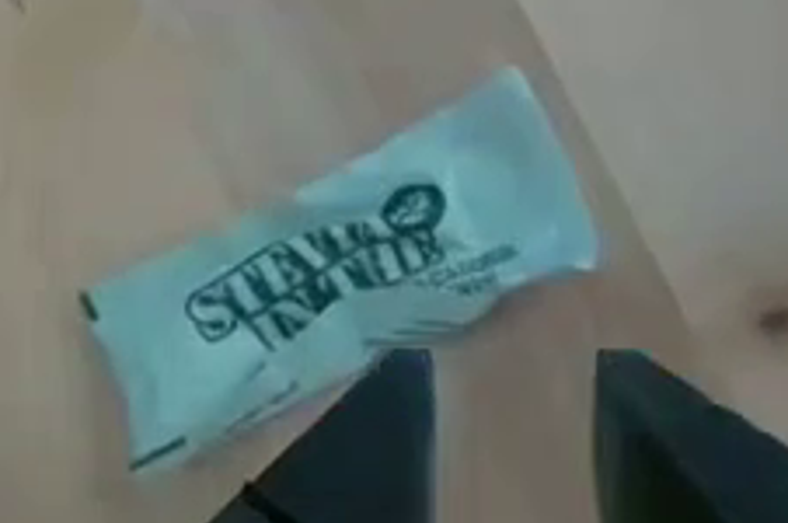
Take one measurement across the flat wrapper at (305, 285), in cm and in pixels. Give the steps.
Physical span ≈ 6.2 cm
Edge pixels: (115, 378), (570, 157)
Span in the image = √((570 - 115)² + (378 - 157)²) = 506 px
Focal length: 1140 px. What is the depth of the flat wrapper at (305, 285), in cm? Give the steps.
Depth = focal length × physical span / span in the image = 1140 × 6.2 / 506 = 14.0 cm
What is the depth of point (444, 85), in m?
0.141
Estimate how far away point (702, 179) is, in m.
0.134
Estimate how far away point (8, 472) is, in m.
0.140
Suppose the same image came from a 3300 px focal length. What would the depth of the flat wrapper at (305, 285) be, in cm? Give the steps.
Depth = focal length × physical span / span in the image = 3300 × 6.2 / 506 = 40.4 cm
